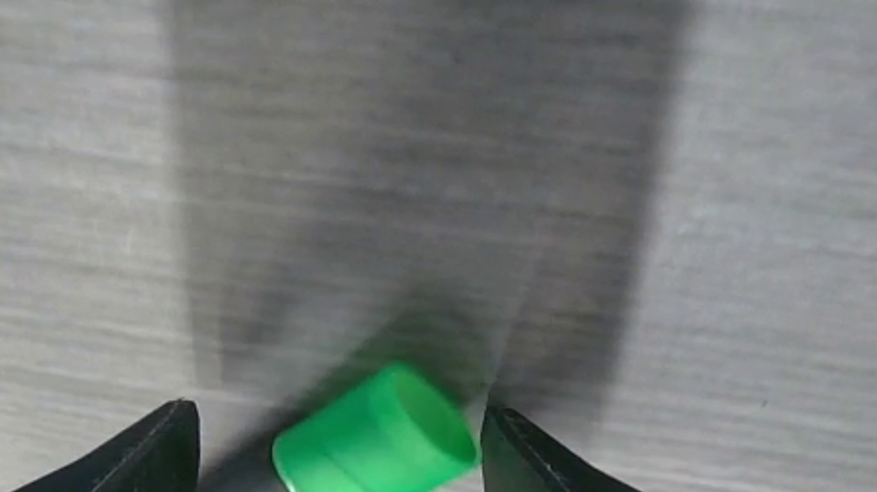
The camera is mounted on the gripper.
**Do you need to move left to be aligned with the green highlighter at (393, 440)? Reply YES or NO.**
NO

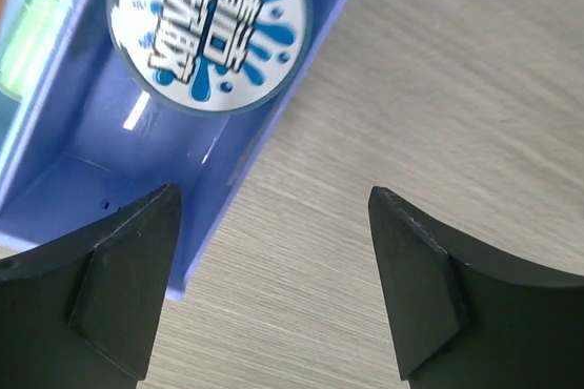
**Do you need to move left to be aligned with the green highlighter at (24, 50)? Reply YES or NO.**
YES

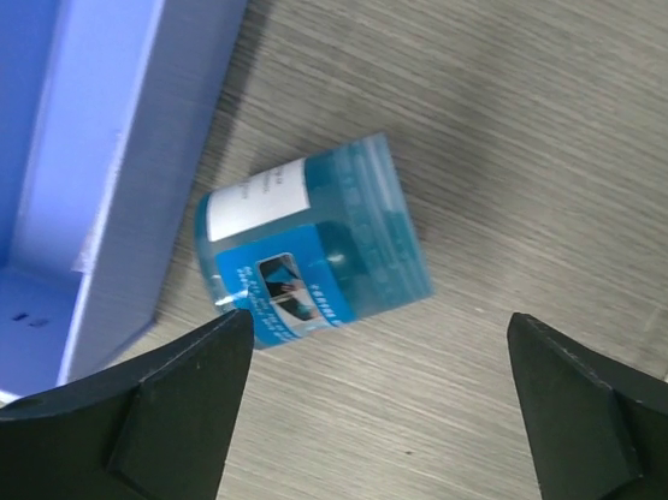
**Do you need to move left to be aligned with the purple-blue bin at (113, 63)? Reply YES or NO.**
YES

